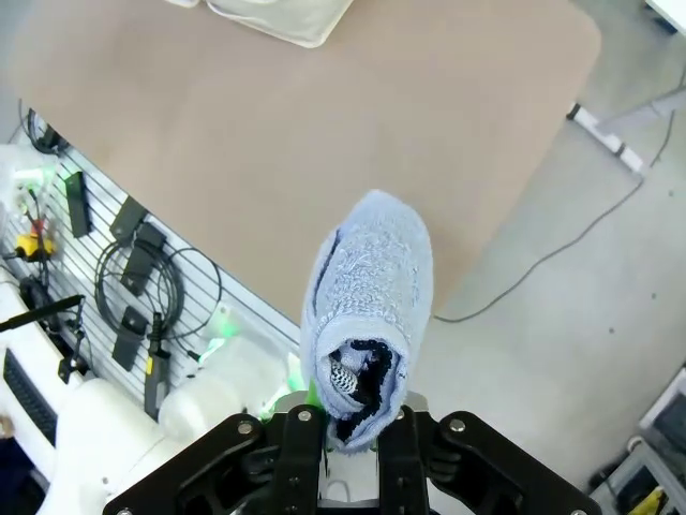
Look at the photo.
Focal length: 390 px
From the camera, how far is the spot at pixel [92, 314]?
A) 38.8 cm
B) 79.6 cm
B
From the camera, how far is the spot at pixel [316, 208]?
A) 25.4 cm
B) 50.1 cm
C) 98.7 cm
B
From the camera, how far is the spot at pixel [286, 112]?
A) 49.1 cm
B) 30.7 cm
A
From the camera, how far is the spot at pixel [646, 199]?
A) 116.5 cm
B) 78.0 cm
A
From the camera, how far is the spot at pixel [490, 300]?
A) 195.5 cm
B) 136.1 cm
B
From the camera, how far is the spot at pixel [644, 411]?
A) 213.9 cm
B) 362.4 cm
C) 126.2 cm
C
